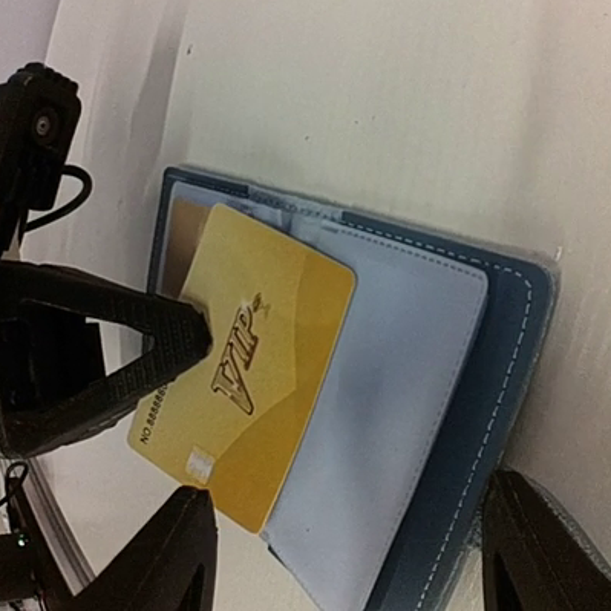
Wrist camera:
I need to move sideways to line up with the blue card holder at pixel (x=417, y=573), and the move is 17 mm to the right.
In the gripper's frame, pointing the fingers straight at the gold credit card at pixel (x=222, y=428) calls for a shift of 33 mm to the left and 23 mm down.
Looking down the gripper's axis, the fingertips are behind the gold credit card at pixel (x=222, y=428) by 45 mm.
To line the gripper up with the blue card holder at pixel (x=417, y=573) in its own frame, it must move 17 mm down.
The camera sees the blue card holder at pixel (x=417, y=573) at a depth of 96 mm.
